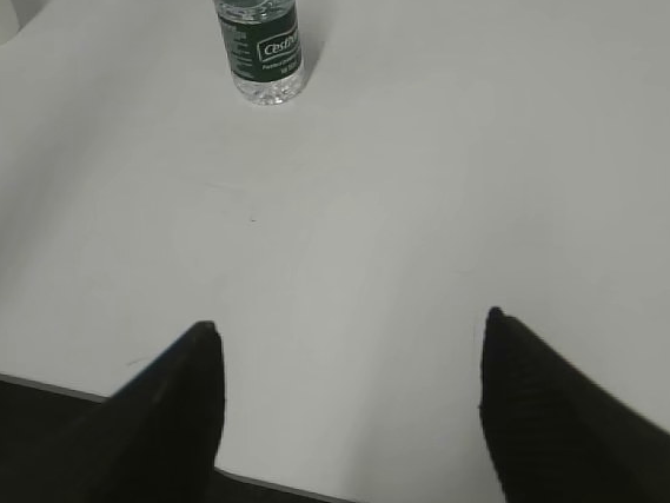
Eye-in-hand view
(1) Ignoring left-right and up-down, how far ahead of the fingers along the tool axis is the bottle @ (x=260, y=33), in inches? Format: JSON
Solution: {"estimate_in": 13.8}
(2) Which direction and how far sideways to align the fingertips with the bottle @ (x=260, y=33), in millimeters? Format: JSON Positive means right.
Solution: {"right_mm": -61}
